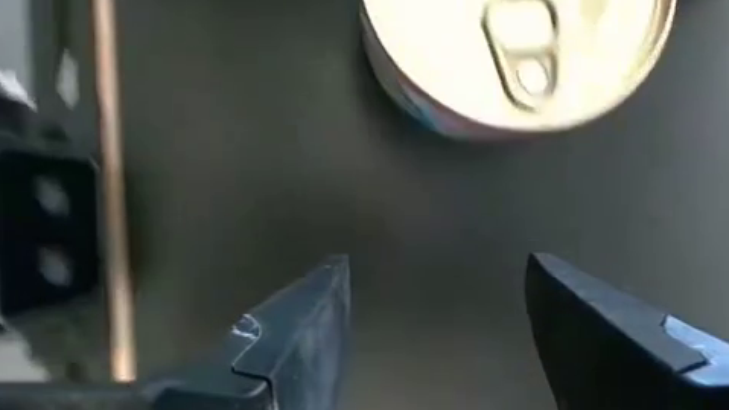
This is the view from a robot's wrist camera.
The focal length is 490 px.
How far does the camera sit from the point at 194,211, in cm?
16.4 cm
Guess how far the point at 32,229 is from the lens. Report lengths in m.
0.128 m
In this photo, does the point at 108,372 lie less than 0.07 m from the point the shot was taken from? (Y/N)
N
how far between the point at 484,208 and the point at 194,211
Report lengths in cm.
9.6 cm
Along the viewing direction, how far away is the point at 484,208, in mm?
167 mm
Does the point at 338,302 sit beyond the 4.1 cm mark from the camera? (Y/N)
Y
